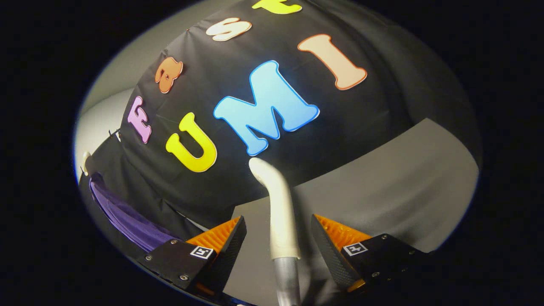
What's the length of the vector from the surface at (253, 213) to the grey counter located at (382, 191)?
Roughly 255 mm

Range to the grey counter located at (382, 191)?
Roughly 143 mm

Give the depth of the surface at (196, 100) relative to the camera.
Roughly 509 mm

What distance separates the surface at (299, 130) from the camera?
Roughly 538 mm

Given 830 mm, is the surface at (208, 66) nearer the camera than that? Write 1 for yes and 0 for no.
1

